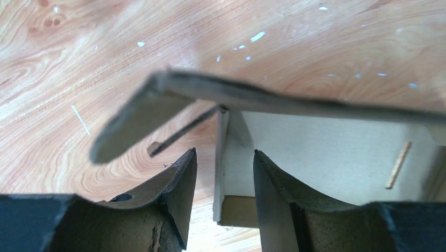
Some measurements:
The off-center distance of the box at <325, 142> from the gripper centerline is 7 cm right.
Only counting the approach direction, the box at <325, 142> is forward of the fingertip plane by 1 cm.
